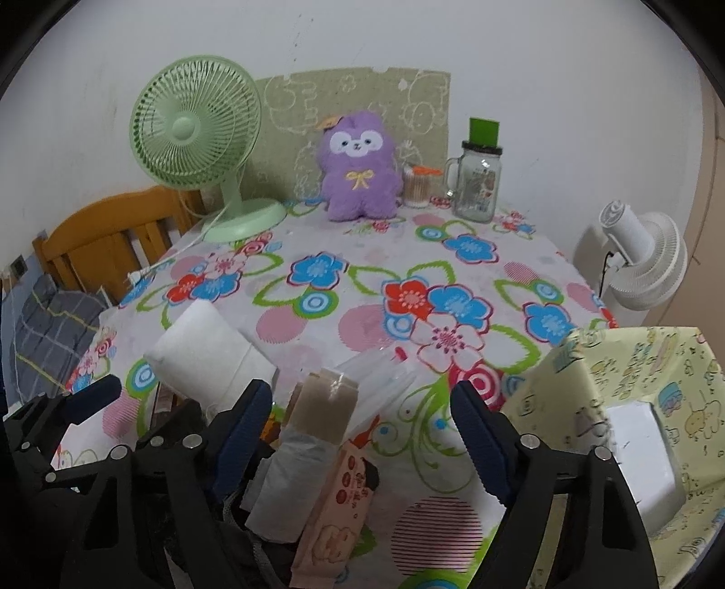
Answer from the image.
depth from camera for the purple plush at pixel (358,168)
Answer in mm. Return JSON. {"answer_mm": 418}
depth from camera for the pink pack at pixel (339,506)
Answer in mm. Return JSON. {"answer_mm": 121}
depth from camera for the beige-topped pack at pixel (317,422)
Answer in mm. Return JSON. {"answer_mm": 124}
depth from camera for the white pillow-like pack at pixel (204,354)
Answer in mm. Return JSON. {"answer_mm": 167}
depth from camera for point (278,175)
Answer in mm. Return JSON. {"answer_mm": 537}
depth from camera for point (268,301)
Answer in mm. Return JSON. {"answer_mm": 303}
